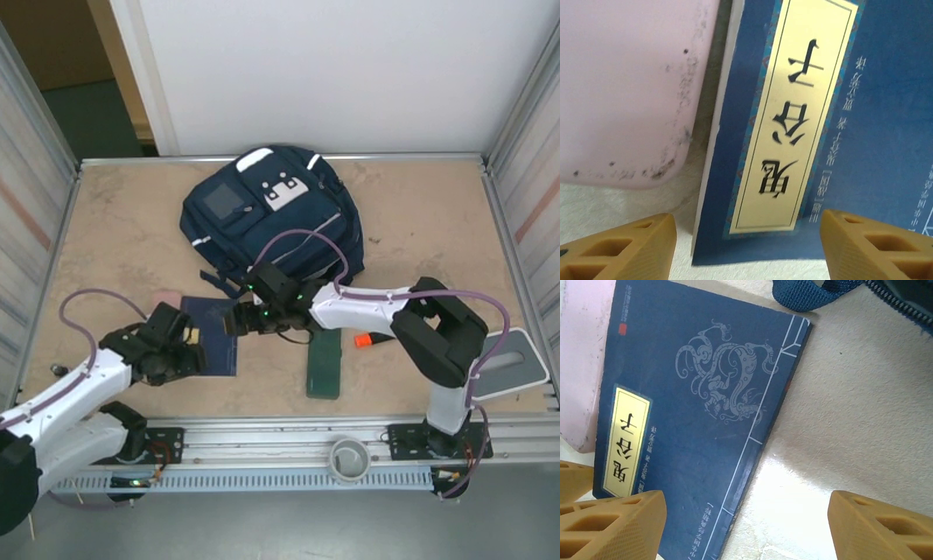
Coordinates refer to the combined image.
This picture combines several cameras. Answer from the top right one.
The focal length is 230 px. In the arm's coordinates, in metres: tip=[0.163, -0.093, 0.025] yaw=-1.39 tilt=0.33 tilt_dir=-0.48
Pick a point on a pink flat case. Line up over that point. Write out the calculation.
Pink flat case: at (630, 81)
Going straight down, the gripper lands at: (746, 221)
Gap right in the image ≈ -0.038 m
Gap up in the image ≈ 0.056 m
Image right, in the arm's axes = (cos(yaw), sin(yaw)) = (cos(-1.39), sin(-1.39)) = (0.180, -0.984)
Image up, in the arm's axes = (-sin(yaw), cos(yaw)) = (0.984, 0.180)
Move = gap right × image right + gap up × image up = -0.038 × (0.180, -0.984) + 0.056 × (0.984, 0.180) = (0.048, 0.047) m
Goal = tip + move = (0.163, -0.093) + (0.048, 0.047) = (0.211, -0.046) m
Length of the move = √(0.048² + 0.047²) = 0.067 m
Lined up before moving (within 0.02 m)? 0.067 ≥ 0.02, so no
